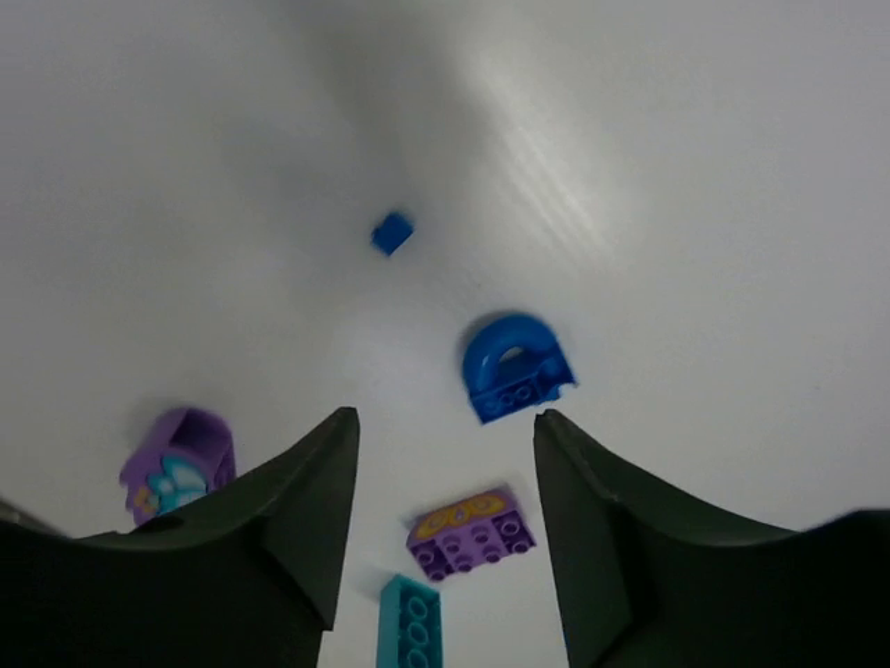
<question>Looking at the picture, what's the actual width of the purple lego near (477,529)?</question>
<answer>0.034 m</answer>
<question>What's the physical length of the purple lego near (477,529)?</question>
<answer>0.059 m</answer>
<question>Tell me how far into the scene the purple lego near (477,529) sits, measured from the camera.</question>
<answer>0.281 m</answer>
